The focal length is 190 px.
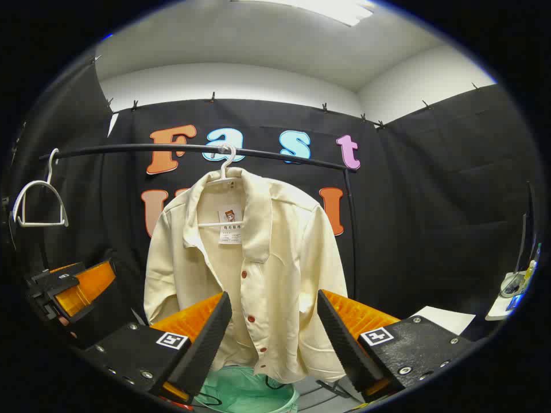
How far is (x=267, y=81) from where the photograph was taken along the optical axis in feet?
5.693

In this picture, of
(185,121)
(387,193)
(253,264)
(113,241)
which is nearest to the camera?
(253,264)

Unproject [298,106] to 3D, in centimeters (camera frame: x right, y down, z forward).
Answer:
(17.9, -84.6, 116.9)

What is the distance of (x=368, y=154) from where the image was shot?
47.77 inches

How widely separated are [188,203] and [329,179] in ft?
2.858

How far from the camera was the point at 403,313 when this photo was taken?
3.080 ft

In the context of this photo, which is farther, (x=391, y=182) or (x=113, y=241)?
(x=391, y=182)

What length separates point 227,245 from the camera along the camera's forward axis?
1.225 ft

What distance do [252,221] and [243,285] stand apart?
0.136 metres

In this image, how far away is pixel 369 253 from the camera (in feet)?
3.445

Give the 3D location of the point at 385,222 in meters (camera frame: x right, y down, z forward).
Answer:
(0.780, 0.126, 1.128)

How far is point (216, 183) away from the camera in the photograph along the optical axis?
1.259 ft

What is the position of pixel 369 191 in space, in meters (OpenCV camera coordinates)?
(0.644, -0.117, 1.137)

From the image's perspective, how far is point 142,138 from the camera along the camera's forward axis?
836mm

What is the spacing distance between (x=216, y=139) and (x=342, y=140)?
83.6 centimetres

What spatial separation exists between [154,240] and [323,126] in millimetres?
1262

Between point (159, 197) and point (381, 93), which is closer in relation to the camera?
point (159, 197)

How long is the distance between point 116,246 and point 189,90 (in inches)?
69.71

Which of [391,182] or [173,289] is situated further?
[391,182]

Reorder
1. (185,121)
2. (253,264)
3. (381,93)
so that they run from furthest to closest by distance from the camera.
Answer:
1. (381,93)
2. (185,121)
3. (253,264)

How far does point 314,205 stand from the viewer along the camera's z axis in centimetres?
35.4

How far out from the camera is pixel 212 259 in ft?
1.185

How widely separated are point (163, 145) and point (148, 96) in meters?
1.704
